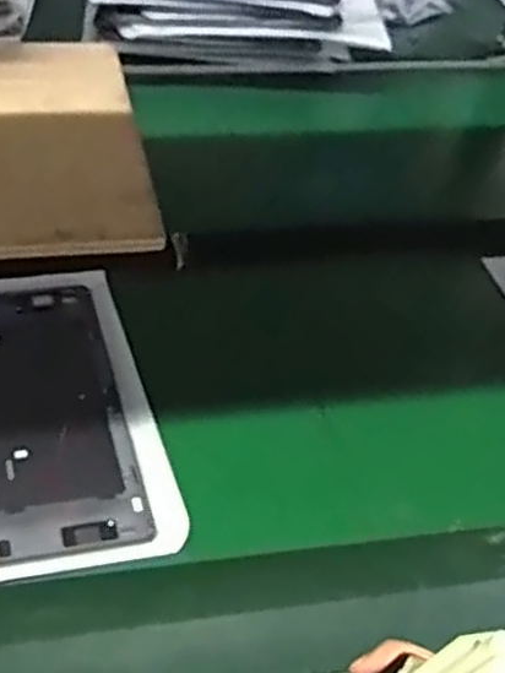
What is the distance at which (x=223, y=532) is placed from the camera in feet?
1.782

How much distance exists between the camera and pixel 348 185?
118.3 cm

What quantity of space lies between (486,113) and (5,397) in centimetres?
73.7

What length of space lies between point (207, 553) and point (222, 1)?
2.218ft

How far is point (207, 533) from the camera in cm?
53.9

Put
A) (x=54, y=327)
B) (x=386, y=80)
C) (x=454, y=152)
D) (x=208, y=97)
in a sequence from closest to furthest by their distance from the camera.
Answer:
(x=54, y=327), (x=208, y=97), (x=386, y=80), (x=454, y=152)

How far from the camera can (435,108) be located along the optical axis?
1.059 metres

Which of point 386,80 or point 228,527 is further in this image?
point 386,80

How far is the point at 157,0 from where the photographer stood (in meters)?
0.970

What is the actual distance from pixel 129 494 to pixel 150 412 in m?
0.073

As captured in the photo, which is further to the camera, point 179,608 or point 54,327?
point 54,327

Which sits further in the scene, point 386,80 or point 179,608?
point 386,80

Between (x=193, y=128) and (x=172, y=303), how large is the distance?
267 mm

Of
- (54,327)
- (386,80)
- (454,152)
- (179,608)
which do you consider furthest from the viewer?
(454,152)

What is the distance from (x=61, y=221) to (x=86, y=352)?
14.1cm

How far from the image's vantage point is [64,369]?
2.052 feet

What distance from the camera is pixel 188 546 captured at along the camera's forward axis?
531 mm

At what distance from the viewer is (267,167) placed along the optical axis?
3.796 feet

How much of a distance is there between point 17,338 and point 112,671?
288 millimetres

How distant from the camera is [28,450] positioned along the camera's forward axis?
1.866 ft

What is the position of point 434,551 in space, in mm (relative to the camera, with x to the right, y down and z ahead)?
(123, 147, 560)

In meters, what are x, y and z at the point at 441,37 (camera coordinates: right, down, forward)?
(0.227, -0.360, 1.111)

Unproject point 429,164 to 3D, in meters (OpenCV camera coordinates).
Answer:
(0.231, -0.221, 1.178)
